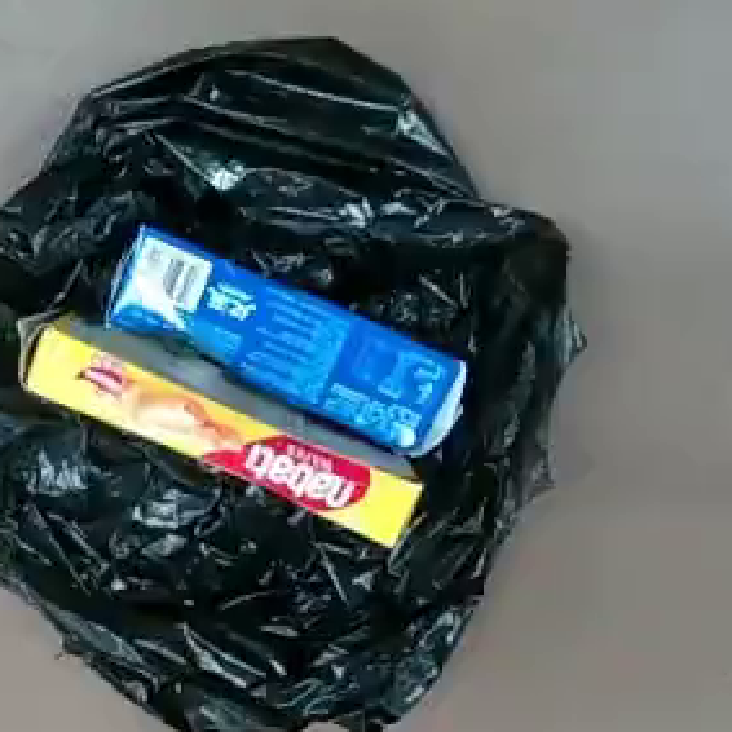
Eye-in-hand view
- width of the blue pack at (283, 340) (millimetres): 55
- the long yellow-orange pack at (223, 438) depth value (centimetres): 48.1
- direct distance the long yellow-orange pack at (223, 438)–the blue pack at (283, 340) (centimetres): 6.1
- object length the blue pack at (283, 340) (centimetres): 18.6
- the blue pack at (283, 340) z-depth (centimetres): 50.0
